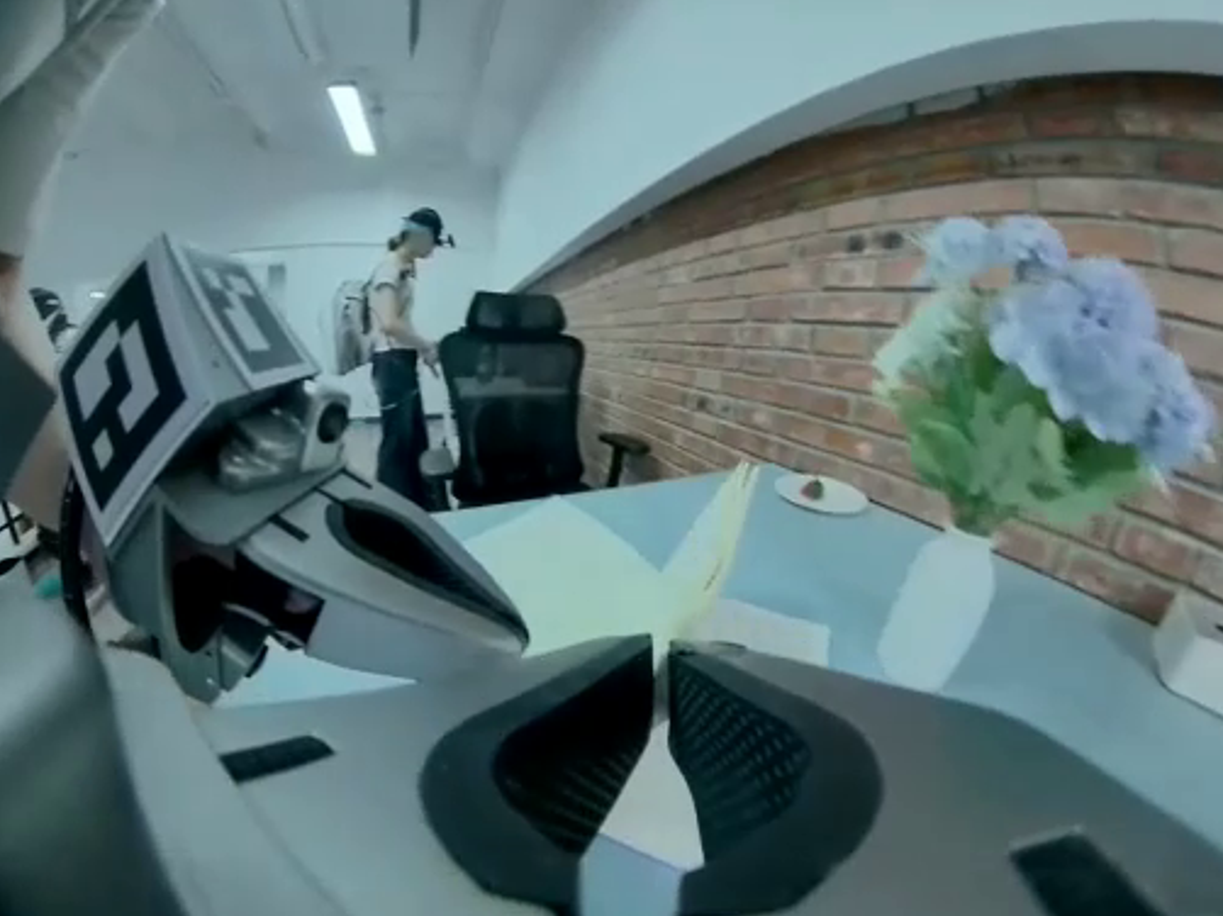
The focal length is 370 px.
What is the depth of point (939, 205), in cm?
40.9
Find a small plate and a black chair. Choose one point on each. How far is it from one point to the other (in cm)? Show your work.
Small plate: pixel (822, 490), depth ≈ 55.2 cm
Black chair: pixel (515, 412), depth ≈ 118.8 cm
Gap in the image plane ≈ 77.6 cm
Depth gap = 118.8 − 55.2 = 63.6 cm
Straight-line distance = √(gap in the image plane² + depth gap²) = √(77.6² + 63.6²) = 100.3 cm
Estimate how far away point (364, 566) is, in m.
0.098
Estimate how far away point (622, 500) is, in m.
0.527
